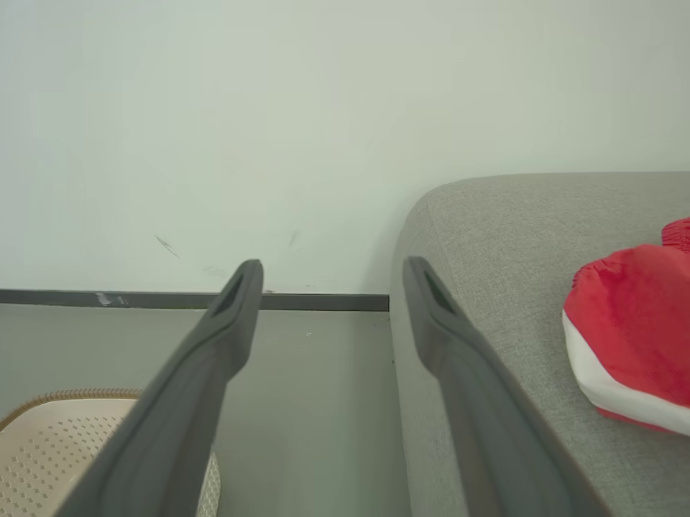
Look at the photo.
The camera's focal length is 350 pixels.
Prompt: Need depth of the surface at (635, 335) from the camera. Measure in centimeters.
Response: 22.0

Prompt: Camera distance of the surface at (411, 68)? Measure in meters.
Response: 0.470

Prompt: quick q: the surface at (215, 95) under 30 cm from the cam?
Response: no

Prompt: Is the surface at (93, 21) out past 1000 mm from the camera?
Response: no

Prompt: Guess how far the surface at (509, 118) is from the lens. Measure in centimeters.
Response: 49.7

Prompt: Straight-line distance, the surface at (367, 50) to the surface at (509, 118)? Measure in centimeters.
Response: 20.6

